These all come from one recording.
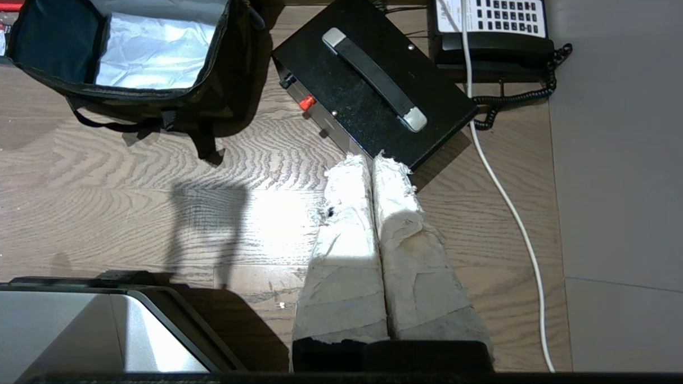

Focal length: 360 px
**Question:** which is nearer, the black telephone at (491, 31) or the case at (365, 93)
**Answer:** The case.

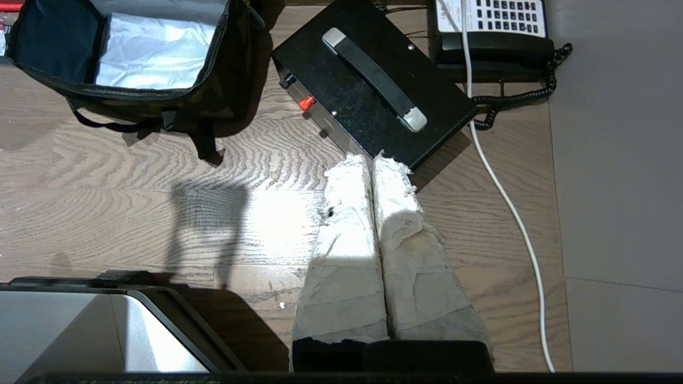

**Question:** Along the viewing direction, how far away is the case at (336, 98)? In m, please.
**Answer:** 0.528 metres.

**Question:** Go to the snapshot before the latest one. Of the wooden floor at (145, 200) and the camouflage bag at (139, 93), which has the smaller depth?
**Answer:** The camouflage bag.

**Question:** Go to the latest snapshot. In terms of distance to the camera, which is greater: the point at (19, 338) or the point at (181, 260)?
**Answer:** The point at (181, 260).

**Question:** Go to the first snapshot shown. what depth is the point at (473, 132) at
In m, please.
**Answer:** 0.663 metres.

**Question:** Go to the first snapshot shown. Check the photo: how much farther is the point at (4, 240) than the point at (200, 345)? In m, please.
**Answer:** 0.248 metres.

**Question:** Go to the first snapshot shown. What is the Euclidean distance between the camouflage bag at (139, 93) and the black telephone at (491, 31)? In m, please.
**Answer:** 0.596 metres.

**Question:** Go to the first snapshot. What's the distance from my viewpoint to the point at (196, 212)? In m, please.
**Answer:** 0.648 metres.

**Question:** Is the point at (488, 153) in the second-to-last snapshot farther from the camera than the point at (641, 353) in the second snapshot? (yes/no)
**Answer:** Yes.

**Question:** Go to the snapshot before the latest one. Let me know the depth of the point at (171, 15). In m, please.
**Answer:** 0.676 metres.

